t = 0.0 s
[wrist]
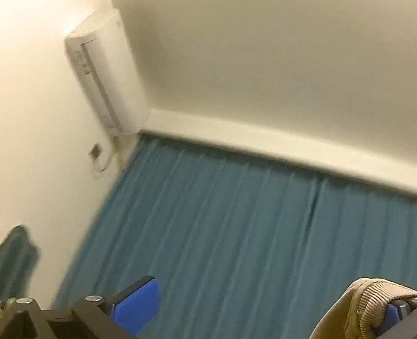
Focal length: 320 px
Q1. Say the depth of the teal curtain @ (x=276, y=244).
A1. 6.5 ft.

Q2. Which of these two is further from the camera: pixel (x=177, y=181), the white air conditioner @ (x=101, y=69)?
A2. Pixel (x=177, y=181).

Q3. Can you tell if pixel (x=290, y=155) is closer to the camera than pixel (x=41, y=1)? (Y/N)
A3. N.

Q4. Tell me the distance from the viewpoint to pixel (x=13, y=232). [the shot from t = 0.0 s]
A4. 5.1 ft.

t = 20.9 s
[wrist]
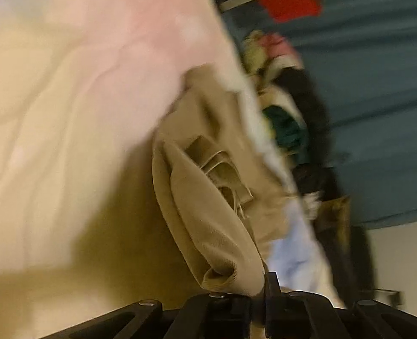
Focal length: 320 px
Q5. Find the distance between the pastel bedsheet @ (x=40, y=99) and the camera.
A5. 0.7 ft.

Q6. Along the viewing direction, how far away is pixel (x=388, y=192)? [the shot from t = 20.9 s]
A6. 5.9 ft.

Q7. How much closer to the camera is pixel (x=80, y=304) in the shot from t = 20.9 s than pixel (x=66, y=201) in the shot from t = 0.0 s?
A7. 6.0 ft.

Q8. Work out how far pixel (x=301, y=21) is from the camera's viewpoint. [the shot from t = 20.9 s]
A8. 4.7 ft.

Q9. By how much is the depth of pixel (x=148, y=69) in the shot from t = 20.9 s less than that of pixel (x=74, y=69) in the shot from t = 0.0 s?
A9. 5.0 ft.

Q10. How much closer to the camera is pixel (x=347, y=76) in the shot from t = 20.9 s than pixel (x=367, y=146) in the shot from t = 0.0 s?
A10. 1.8 ft.

